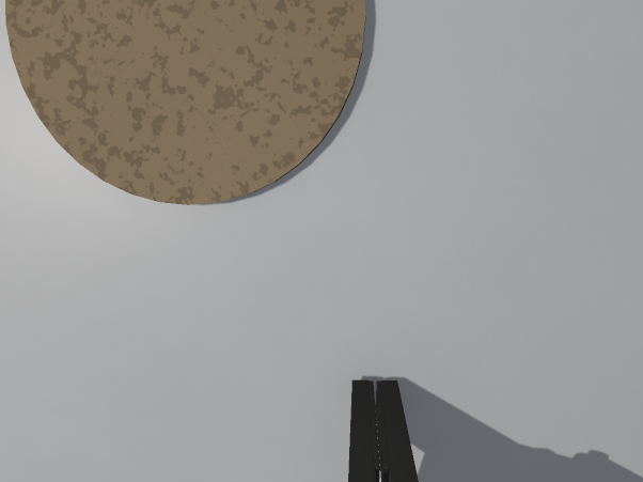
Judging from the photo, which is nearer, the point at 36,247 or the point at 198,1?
the point at 198,1

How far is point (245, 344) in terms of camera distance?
145 millimetres

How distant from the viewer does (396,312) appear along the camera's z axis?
0.454ft

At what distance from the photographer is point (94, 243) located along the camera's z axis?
14.4 centimetres

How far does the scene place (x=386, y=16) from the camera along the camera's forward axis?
4.89 inches

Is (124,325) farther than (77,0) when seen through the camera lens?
Yes

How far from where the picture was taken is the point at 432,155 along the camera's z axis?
129 millimetres

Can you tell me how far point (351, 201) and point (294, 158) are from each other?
0.021 metres

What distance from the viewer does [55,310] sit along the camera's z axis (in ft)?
0.489

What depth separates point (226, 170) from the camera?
13.2 cm

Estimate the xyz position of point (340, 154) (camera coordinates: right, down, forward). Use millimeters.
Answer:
(5, -25, 132)

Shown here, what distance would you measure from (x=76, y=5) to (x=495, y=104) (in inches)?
4.66

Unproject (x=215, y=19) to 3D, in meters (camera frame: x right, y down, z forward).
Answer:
(-0.029, -0.060, 0.125)

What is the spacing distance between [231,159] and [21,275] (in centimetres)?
8.0

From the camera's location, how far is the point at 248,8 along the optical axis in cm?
12.3

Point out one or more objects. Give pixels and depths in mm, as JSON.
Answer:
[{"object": "coaster", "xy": [187, 78], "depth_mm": 128}]

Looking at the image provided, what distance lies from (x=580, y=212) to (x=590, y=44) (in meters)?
0.044
